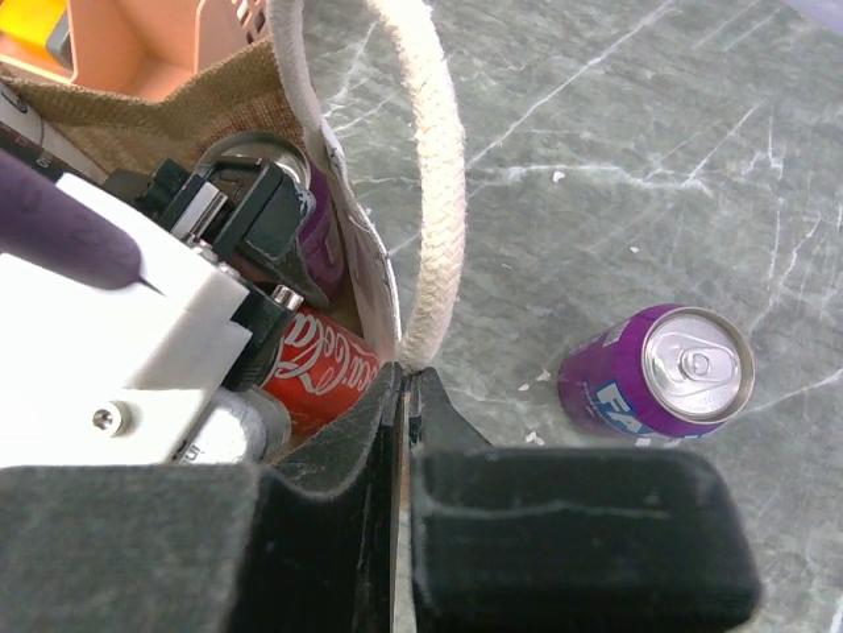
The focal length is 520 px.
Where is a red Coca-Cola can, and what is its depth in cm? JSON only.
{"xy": [323, 368], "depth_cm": 22.3}
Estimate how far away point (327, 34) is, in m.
0.39
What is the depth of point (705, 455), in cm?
34.0
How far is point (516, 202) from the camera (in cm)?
37.2
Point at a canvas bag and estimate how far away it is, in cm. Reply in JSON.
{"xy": [258, 89], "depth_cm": 20.6}
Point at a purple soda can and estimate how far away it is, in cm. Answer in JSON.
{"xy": [668, 372], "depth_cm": 23.5}
